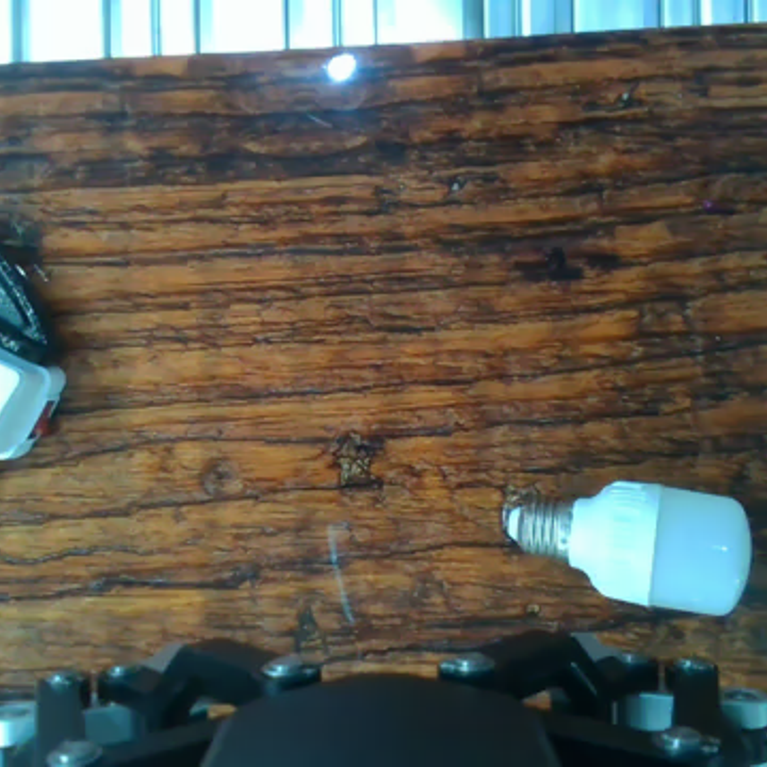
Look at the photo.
Operator: Could you estimate how far the white socket block at (24,384) is from the camera?
Options: 24.6 cm | 38.3 cm
Robot: 38.3 cm
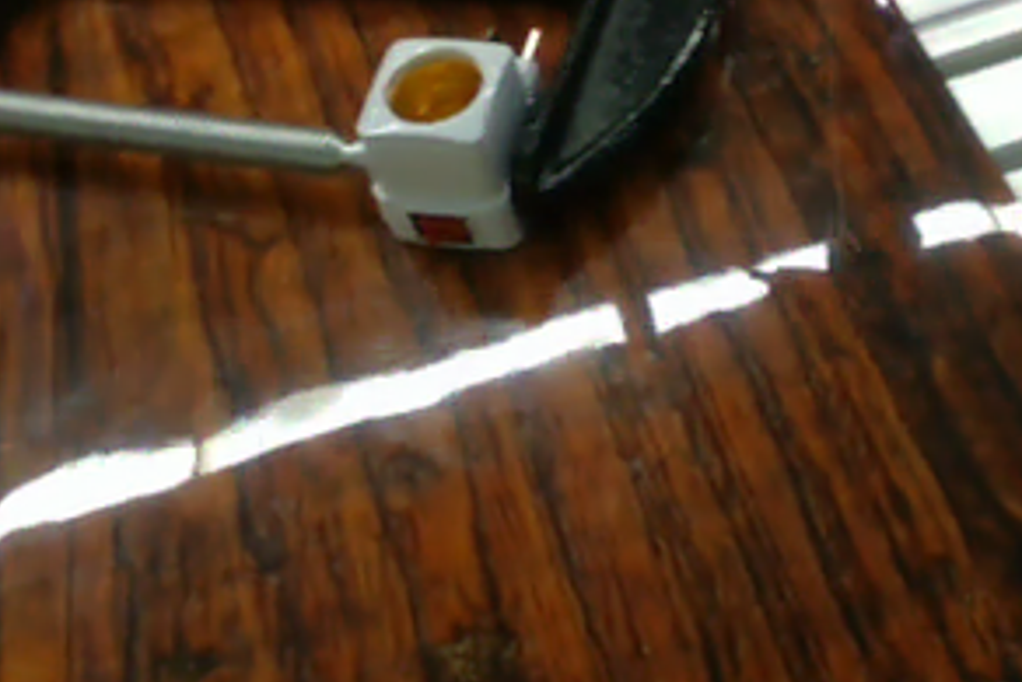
Operator: Could you estimate how far the white socket block is from the camera?
Options: 89.7 cm | 44.5 cm
Robot: 44.5 cm
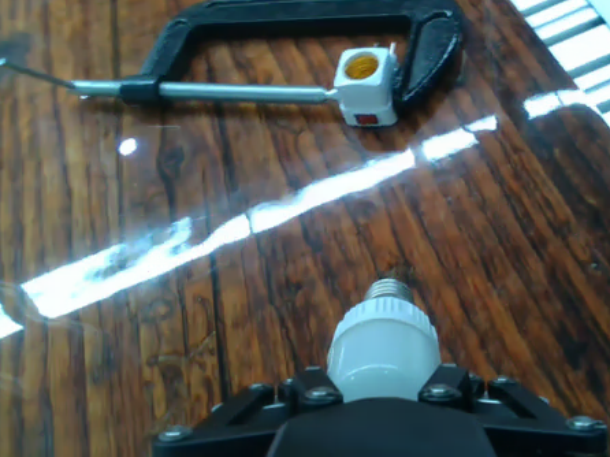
Operator: Could you estimate how far the white socket block at (363,95) is from the camera?
Options: 25.8 cm | 14.1 cm | 47.2 cm
Robot: 47.2 cm
